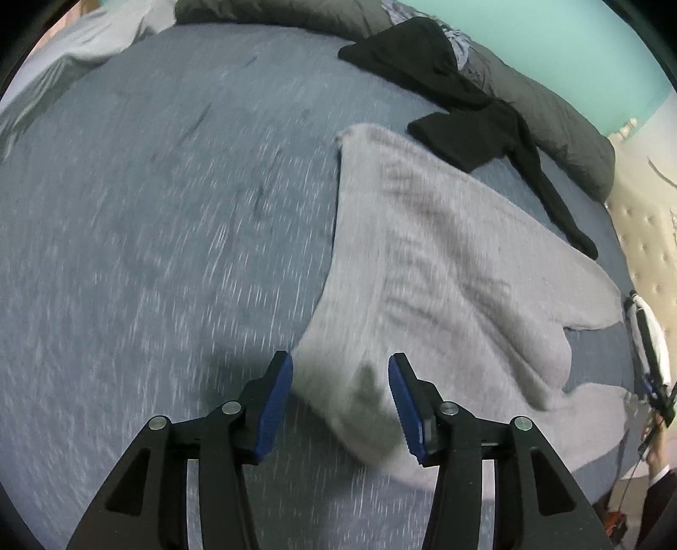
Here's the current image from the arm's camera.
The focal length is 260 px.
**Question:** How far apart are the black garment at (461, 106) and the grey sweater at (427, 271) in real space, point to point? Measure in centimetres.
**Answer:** Straight line: 48.4 centimetres.

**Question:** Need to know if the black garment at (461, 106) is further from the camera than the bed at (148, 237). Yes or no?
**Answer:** yes

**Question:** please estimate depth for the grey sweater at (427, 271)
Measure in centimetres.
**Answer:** Around 21.3 centimetres.

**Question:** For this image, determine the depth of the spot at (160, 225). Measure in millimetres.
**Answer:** It's roughly 172 millimetres from the lens.

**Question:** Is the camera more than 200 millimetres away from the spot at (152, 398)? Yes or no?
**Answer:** no

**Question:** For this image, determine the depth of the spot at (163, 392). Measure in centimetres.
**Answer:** Roughly 13.3 centimetres from the viewpoint.

